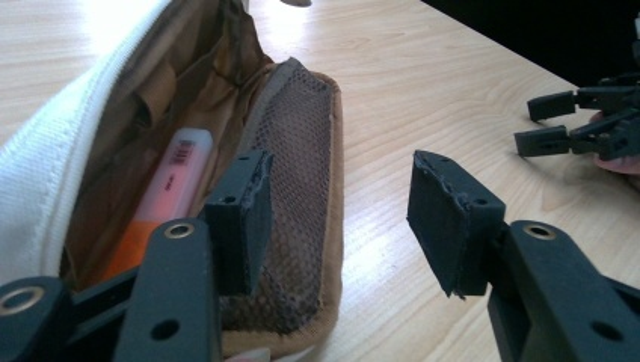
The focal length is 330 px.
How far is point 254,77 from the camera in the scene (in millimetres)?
261

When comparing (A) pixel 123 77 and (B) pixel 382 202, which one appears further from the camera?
(B) pixel 382 202

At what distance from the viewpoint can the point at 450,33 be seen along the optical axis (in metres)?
0.50

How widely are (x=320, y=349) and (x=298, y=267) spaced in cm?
5.3

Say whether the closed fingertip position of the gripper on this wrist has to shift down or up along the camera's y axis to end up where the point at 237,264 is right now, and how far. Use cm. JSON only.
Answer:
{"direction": "down", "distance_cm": 1.9}

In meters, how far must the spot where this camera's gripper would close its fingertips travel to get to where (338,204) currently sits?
0.07

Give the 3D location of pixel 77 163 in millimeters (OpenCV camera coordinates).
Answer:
(-62, -4, 82)

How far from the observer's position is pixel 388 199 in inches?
9.47

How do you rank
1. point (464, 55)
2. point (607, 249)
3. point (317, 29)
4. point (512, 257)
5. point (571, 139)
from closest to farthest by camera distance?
point (512, 257) → point (607, 249) → point (571, 139) → point (317, 29) → point (464, 55)

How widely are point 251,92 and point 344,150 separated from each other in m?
0.09

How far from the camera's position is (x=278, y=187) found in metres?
0.16

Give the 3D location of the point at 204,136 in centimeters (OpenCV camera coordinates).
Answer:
(-8.1, -3.2, 23.1)

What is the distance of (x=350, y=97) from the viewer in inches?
12.81

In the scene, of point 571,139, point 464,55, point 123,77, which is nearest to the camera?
point 123,77

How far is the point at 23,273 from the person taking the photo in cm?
7.9

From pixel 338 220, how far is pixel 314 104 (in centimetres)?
9.1

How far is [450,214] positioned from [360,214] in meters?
0.14

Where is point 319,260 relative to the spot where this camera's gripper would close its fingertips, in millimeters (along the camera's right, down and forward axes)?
(-10, 34, 39)

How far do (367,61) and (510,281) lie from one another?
0.36 metres

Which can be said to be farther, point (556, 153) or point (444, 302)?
point (556, 153)

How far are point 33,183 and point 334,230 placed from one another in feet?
0.39

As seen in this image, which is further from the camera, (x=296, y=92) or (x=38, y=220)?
(x=296, y=92)

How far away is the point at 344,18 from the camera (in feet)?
1.51

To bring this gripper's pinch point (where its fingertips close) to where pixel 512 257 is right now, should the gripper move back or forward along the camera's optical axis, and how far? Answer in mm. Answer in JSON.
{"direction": "back", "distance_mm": 43}

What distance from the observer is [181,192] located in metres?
0.20

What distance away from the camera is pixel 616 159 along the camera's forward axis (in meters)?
0.26

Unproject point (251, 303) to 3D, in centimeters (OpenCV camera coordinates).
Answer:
(-2.7, 4.8, 12.7)
